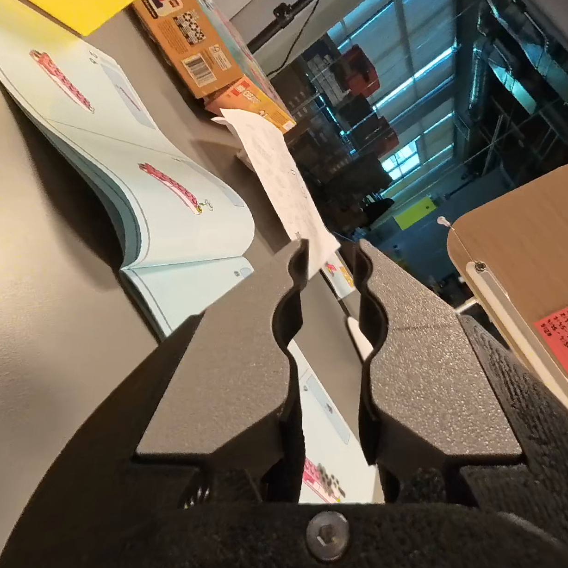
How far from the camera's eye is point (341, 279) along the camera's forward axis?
0.535 meters

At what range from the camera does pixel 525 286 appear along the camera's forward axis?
395 millimetres

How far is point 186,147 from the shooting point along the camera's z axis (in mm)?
339

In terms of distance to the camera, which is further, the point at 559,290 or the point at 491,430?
the point at 559,290

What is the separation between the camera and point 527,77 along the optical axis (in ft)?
11.874

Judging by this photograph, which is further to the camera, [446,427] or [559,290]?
[559,290]

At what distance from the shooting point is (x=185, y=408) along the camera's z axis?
0.076 m

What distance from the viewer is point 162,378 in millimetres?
83

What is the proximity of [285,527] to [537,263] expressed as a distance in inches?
18.25

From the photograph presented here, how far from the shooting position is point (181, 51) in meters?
0.409

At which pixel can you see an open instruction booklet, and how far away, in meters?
(157, 188), 0.204 meters

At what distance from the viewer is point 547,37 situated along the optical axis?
9.372 ft

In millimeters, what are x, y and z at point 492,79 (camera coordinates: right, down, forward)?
(2746, -2670, 4482)

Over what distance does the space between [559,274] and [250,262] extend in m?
0.351

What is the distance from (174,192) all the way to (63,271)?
0.075 m

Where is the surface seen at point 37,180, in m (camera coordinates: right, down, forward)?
(-0.105, -0.045, 0.178)

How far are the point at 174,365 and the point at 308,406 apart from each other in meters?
0.185
